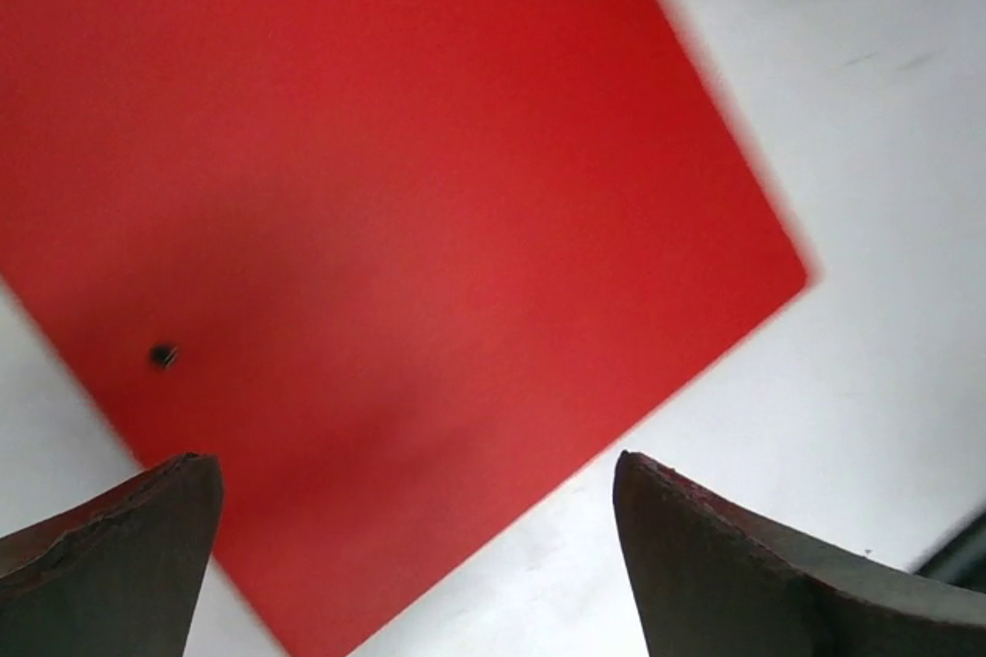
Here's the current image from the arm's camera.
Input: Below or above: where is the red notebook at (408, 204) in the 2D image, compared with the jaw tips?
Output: Above.
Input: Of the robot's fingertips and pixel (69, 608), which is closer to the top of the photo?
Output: The robot's fingertips.
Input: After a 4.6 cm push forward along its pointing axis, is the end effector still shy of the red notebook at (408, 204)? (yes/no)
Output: Yes.
